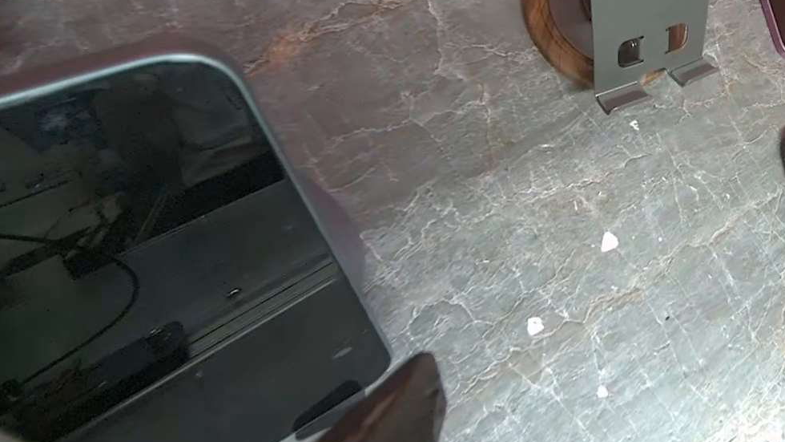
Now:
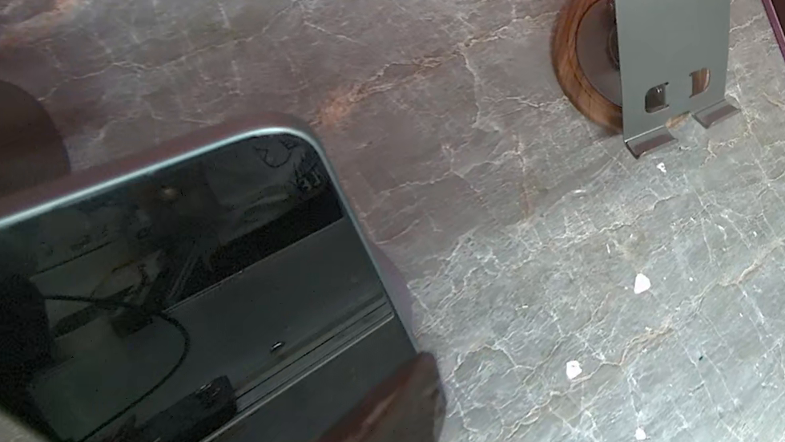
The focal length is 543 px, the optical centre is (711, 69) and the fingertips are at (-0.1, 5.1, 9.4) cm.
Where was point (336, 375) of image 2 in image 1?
[294, 324]
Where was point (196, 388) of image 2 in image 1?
[147, 332]
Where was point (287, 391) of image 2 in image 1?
[241, 338]
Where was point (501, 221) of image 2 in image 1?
[463, 173]
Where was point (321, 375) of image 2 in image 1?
[278, 323]
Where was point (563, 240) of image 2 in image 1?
[528, 195]
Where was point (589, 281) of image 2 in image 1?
[554, 238]
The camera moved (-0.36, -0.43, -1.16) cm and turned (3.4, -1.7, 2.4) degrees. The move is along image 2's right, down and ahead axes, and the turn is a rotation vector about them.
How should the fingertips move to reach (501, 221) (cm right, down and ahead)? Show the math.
Match in image 1: (463, 173)
Lens distortion: small
Without the rotation = (463, 173) rotated by (-3.4, 1.7, -2.4) degrees = (484, 215)
Shift in x = 484 − 501 = -17 px
Pixels from centre = 484 − 711 = -227 px
Depth = (focal length × move right − pixels from centre × move ahead) / shift = (543 × (-0.36) − (-227) × (-1.16)) / (-17) = (-195.48 − 263.32) / (-17) = -458.8 / (-17) = 27.0 cm
Right of the camera ≈ -10.4 cm
Down from the camera ≈ 7.0 cm
Offset = (right, down, depth) − fingertips = (-10.4, 7.0, 27.0) − (-0.1, 5.1, 9.4) = (-10.3, 1.9, 17.6) cm
If I closed now, would that point be between the fingertips? no
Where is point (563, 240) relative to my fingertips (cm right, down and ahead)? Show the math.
Match in image 1: (528, 195)
Lens distortion: small
Without the rotation = (528, 195) rotated by (-3.4, 1.7, -2.4) degrees = (549, 235)
Shift in x = 549 − 563 = -14 px
Pixels from centre = 549 − 711 = -162 px
Depth = (focal length × move right − pixels from centre × move ahead) / shift = (543 × (-0.36) − (-162) × (-1.16)) / (-14) = (-195.48 − 187.92) / (-14) = -383.4 / (-14) = 27.4 cm
Right of the camera ≈ -7.5 cm
Down from the camera ≈ 8.0 cm
Offset = (right, down, depth) − fingertips = (-7.5, 8.0, 27.4) − (-0.1, 5.1, 9.4) = (-7.4, 2.9, 18.0) cm
If I closed now, would that point be between the fingertips? no
